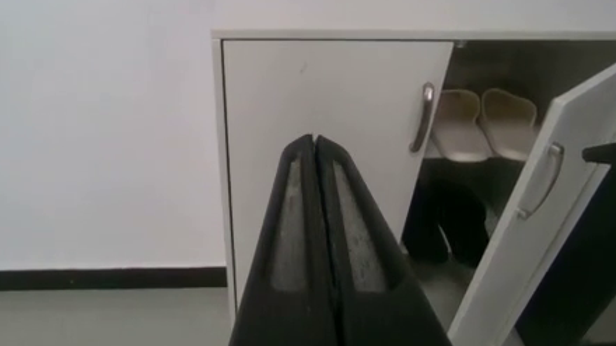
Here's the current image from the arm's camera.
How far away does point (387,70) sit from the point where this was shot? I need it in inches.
18.7
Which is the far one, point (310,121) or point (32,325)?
point (32,325)
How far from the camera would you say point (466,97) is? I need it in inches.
27.6
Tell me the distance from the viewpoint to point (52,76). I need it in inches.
28.0
